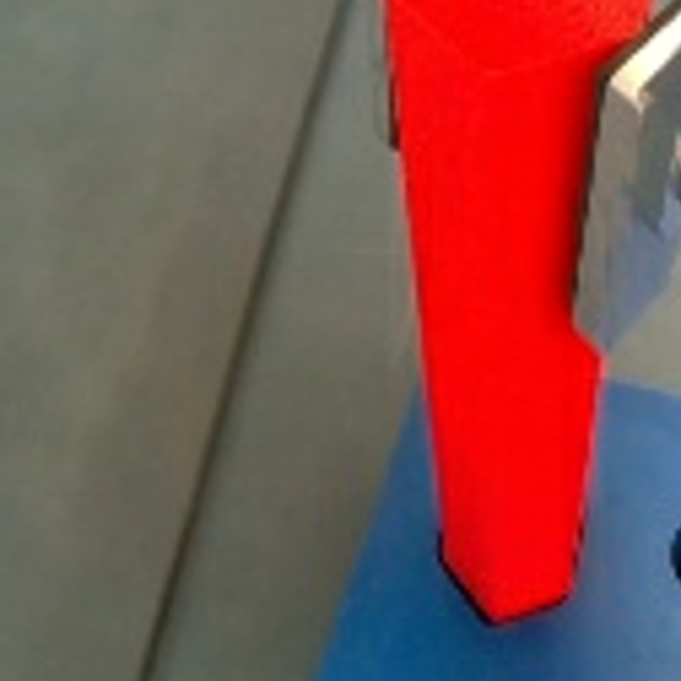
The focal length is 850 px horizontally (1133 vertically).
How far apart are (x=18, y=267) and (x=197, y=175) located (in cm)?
8.1

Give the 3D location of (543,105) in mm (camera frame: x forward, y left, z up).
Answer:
(112, -27, 24)

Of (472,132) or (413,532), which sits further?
(413,532)

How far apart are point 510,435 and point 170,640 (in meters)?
0.19

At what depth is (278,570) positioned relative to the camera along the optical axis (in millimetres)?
311

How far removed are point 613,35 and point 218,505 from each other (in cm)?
24.8

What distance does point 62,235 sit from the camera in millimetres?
324

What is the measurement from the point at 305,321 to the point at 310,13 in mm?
134

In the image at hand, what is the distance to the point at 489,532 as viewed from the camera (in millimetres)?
183

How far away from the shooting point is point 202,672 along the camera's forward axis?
300 millimetres

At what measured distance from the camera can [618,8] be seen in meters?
0.11

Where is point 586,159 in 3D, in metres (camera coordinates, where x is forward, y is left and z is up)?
(0.120, -0.036, 0.020)

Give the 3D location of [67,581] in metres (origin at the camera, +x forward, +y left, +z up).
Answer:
(0.293, 0.089, -0.060)

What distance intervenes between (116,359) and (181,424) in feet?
0.10

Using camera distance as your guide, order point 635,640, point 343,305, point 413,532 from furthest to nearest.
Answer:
point 343,305 → point 413,532 → point 635,640

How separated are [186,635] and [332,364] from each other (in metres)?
0.10

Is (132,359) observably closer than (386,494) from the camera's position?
No

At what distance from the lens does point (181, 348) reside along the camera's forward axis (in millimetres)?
340

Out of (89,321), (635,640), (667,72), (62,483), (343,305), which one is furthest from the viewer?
(343,305)

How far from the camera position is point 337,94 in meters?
0.42

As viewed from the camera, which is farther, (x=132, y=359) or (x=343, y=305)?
(x=343, y=305)

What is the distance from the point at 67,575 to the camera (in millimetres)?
293

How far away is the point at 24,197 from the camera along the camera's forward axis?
32.0cm
